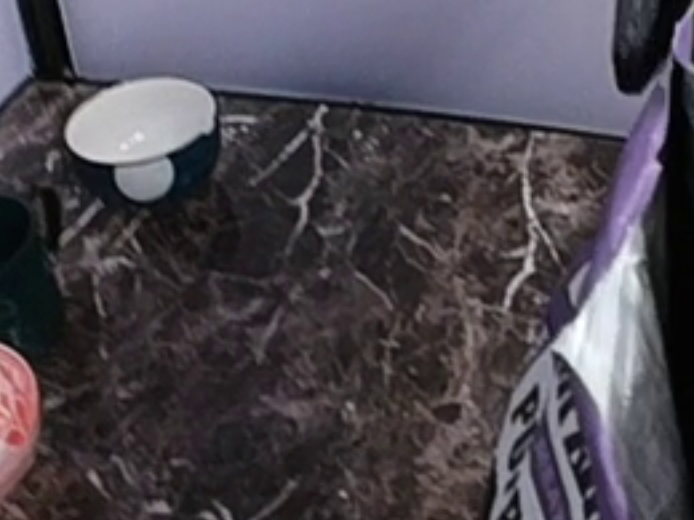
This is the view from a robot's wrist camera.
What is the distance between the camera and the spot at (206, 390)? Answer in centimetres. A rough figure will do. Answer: approx. 54 cm
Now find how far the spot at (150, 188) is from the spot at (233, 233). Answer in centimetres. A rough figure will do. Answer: approx. 7 cm
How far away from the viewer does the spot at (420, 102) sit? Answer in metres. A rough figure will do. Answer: approx. 0.82 m
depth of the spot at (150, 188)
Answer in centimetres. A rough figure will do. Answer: approx. 62 cm
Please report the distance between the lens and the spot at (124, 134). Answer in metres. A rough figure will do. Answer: approx. 0.63 m
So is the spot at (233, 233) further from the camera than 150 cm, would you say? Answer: nope
